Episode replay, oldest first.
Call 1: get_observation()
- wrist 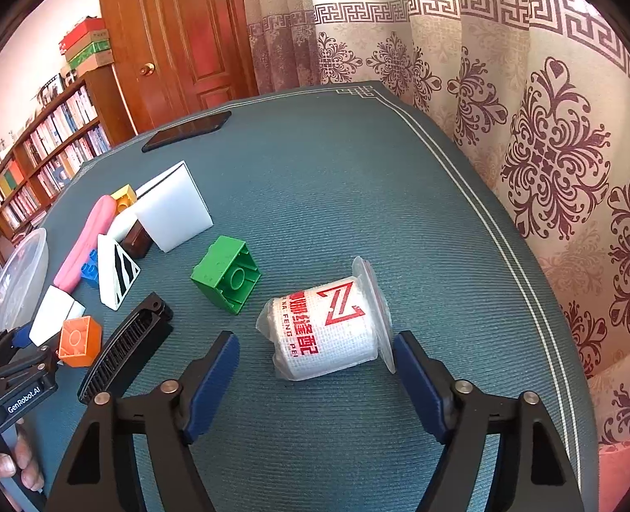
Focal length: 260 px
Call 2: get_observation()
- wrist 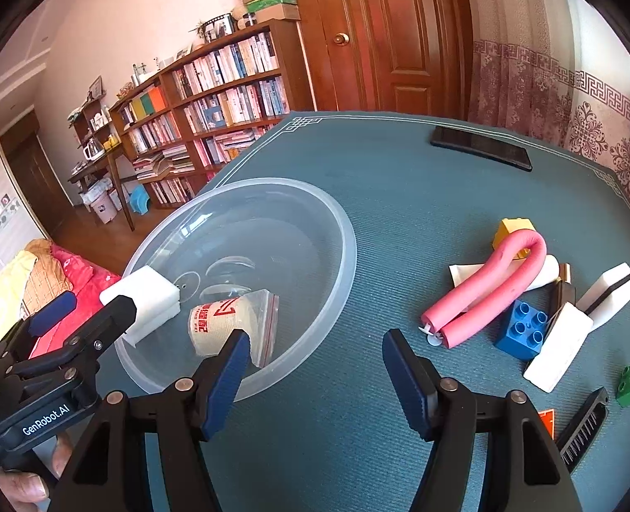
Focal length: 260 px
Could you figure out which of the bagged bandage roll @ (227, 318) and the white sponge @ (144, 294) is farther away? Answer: The white sponge
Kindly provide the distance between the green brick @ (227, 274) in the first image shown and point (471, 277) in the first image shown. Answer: 146 mm
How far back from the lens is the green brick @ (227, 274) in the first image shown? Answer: 130 mm
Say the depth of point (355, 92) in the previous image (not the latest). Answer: 394 mm
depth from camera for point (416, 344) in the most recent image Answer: 151 mm
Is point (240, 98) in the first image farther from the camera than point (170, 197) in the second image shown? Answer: No
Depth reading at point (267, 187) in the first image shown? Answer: 217 mm
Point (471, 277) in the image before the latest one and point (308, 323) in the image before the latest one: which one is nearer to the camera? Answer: Point (308, 323) in the image before the latest one
